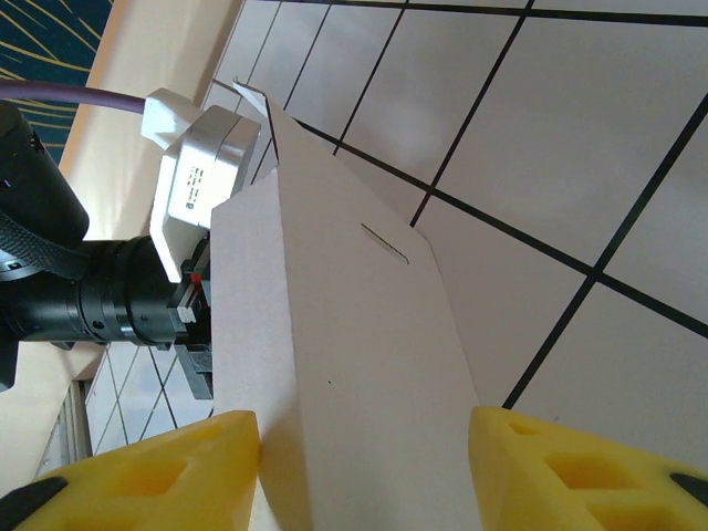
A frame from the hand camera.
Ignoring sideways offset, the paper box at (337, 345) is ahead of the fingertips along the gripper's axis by 2.2cm.
